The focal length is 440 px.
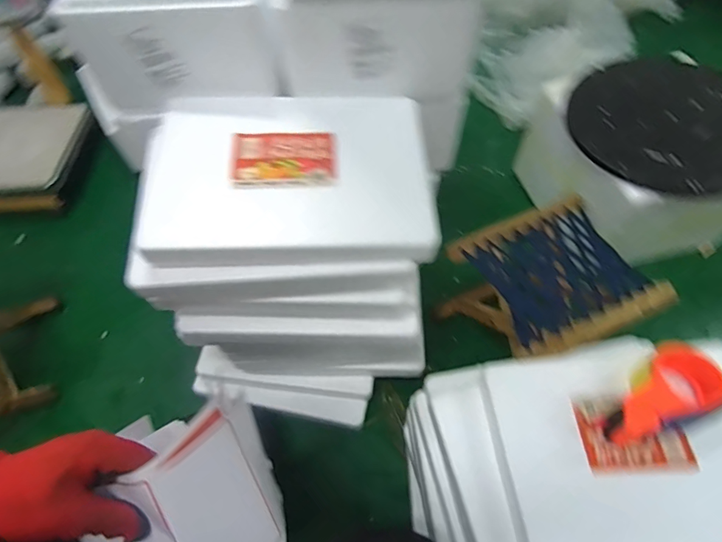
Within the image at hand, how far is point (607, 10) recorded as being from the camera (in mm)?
1442

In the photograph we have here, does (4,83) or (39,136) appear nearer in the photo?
(39,136)

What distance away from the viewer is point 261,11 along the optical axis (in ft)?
1.776

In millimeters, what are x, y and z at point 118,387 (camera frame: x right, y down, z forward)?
(-503, 244, 890)

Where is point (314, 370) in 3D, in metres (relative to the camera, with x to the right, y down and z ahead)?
(-0.089, 0.190, 0.821)

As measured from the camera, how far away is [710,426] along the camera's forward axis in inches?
21.73

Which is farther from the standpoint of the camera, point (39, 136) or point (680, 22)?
point (680, 22)

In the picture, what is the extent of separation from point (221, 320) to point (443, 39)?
0.481 m

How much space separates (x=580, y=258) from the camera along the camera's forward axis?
77.4 cm

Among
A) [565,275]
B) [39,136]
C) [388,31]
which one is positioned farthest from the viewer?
[39,136]

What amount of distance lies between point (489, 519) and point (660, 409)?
0.239 metres

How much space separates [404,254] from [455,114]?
0.944 ft

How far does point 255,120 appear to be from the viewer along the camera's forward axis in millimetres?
612

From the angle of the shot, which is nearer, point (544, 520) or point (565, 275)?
point (544, 520)

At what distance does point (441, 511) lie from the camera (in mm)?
601

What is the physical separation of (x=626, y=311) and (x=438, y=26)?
1.655 feet

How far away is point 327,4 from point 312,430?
0.692 meters

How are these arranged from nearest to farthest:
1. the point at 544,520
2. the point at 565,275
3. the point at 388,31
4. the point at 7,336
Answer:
the point at 544,520, the point at 388,31, the point at 565,275, the point at 7,336

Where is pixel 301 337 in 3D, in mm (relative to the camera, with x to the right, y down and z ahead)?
(-87, 99, 639)

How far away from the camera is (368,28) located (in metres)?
0.571

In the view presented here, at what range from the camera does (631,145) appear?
89.0cm

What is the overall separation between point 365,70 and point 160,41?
265 millimetres

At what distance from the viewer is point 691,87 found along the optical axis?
2.997ft
